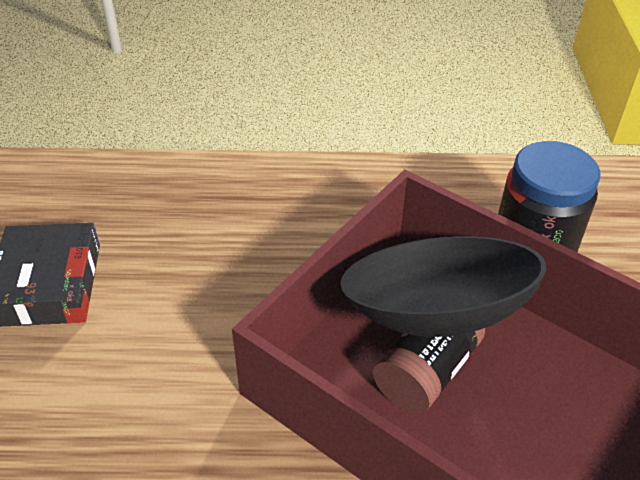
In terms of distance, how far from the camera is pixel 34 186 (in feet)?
2.26

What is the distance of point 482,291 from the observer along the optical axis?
1.739 ft

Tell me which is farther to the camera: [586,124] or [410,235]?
[586,124]

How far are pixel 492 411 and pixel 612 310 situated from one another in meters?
0.11

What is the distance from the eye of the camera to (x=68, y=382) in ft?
1.78

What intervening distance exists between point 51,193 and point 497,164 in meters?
0.41

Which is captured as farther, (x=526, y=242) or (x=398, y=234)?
(x=398, y=234)

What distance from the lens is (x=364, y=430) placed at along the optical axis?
0.45 metres

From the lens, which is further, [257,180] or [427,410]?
[257,180]

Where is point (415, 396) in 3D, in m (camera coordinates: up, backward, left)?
(-0.104, -0.505, -0.064)

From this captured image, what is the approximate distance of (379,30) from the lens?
2.16m

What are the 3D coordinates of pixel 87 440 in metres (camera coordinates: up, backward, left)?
(-0.135, -0.510, 0.157)

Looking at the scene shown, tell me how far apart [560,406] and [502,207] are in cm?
15.3

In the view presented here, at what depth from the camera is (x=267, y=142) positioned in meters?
1.80

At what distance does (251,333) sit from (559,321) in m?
0.24

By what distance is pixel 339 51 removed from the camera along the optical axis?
2.08 meters

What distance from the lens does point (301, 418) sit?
495mm
